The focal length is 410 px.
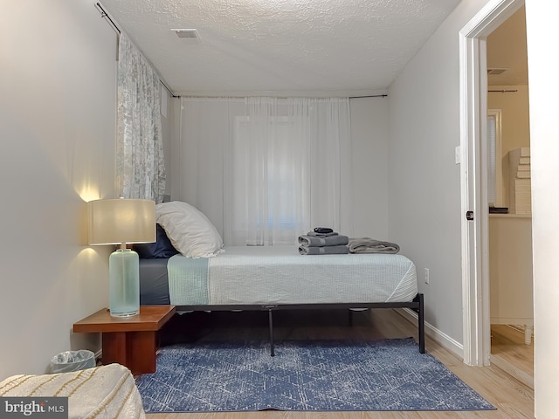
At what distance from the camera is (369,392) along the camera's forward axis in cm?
219

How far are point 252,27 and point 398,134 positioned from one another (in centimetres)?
203

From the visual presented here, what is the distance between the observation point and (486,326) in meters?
2.63

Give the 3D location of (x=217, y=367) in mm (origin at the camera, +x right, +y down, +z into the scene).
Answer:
(-393, 997, 2574)

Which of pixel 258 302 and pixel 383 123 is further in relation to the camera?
pixel 383 123

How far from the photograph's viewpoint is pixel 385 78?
4.37 metres

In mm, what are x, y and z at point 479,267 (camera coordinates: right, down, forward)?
(1289, 373, 2633)

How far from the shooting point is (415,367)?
256 centimetres

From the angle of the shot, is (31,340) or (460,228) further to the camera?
(460,228)

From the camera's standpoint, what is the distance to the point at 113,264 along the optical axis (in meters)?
2.48

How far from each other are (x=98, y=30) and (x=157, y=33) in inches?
23.3

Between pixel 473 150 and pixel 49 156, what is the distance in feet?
8.22

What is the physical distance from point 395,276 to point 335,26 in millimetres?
1916

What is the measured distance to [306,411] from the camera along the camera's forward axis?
1966 millimetres

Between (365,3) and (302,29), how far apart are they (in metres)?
0.54

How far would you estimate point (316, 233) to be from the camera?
11.1ft

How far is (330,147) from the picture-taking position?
4.80 metres

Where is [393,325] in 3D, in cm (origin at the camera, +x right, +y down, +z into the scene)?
(102, 104, 367)

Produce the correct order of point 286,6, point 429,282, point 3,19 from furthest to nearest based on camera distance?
point 429,282, point 286,6, point 3,19

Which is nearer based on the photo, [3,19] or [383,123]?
[3,19]

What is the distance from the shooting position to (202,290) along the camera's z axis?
284cm

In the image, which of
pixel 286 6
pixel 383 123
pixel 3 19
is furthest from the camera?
pixel 383 123

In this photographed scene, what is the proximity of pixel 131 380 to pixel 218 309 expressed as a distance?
1.27 meters
